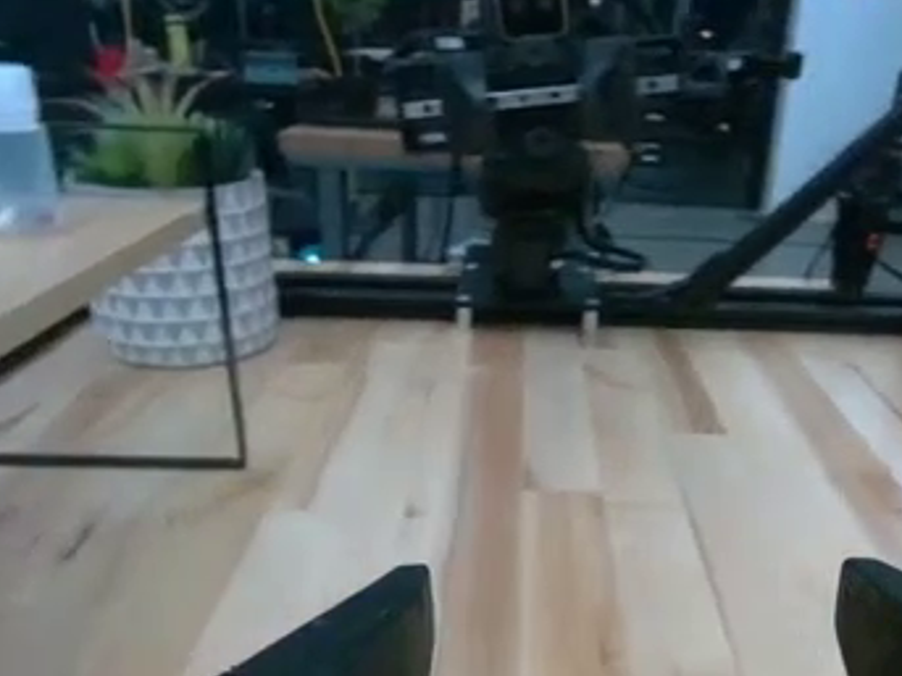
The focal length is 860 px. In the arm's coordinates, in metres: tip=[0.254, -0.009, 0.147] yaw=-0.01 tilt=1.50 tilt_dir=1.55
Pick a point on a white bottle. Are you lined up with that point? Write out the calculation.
White bottle: pixel (6, 198)
Where the gripper would land if it went straight down: below the picture
Offset right in the picture ≈ -0.229 m
Offset up in the picture ≈ 0.256 m
Picture right, in the arm's axes = (cos(yaw), sin(yaw)) = (cos(-0.01), sin(-0.01)) = (1.000, -0.010)
Picture up, in the arm's axes = (-sin(yaw), cos(yaw)) = (0.010, 1.000)
Move = offset right · picture right + offset up · picture up = -0.229 · (1.000, -0.010) + 0.256 · (0.010, 1.000) = (-0.226, 0.258) m
New position = tip + move = (0.254, -0.009) + (-0.226, 0.258) = (0.028, 0.249) m
Distance to move = √((-0.226)² + 0.258²) = 0.343 m
Lined up (within 0.02 m)? 0.343 ≥ 0.02, so no
